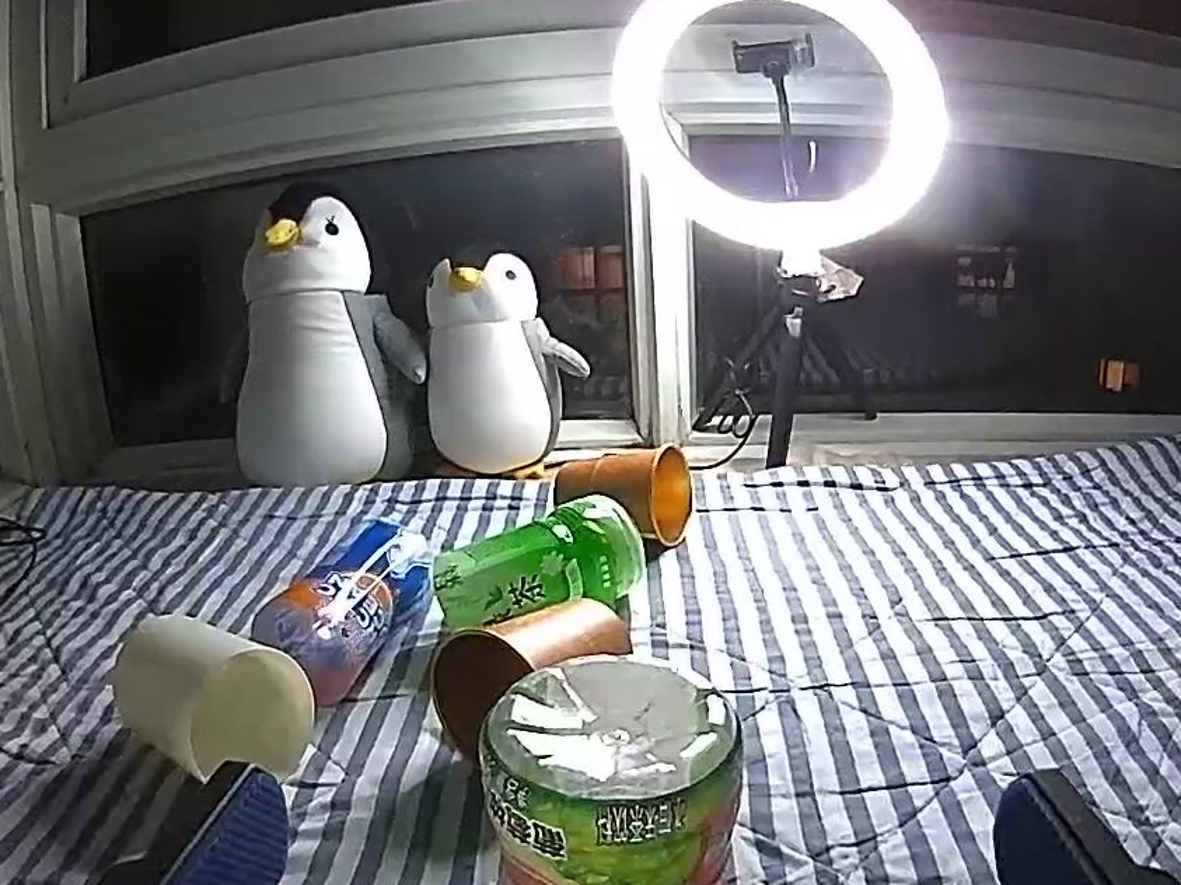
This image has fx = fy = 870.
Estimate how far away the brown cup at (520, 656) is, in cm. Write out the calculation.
True span ≈ 9.8 cm
Edge pixels: (438, 713), (600, 602)
Span in pixels = √((600 - 438)² + (713 - 602)²) = 196 px
Distance = focal length · true span / span in pixels = 870 · 9.8 / 196 = 43.5 cm
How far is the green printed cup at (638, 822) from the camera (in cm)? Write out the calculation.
True span ≈ 7.5 cm
Edge pixels: (496, 830), (734, 818)
Span in pixels = √((734 - 496)² + (830 - 818)²) = 238 px
Distance = focal length · true span / span in pixels = 870 · 7.5 / 238 = 27.4 cm
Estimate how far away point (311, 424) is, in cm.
75.9
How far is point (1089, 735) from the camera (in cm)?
39.3
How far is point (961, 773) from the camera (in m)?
0.382
